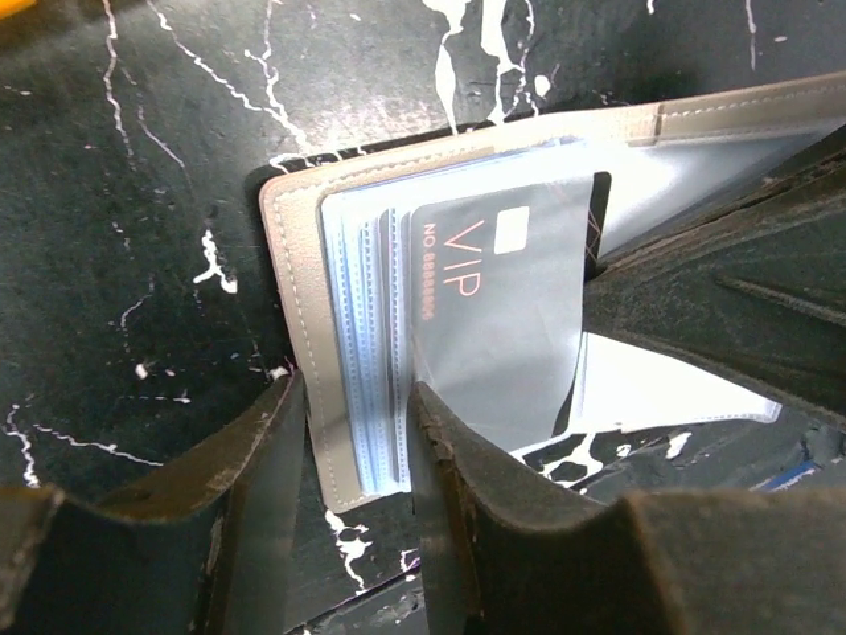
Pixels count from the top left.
sideways offset the card holder at (755, 113) vs gripper
1: 11 cm right
2: 11 cm left
1
Quick check: fingertips to the card holder at (755, 113), along the approach axis, how far?
1: 12 cm
2: 6 cm
2
